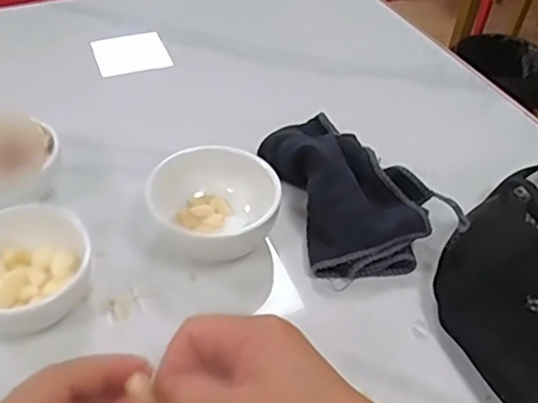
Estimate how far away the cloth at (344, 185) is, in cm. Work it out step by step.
Endpoints: (322, 111), (397, 275)
Actual span ≈ 14.1 cm
Apparent span = √((397 − 322)² + (275 − 111)²) = 180 px
Focal length ≈ 590 px
Depth = focal length × actual span ÷ apparent span = 590 × 14.1 ÷ 180 = 46.2 cm
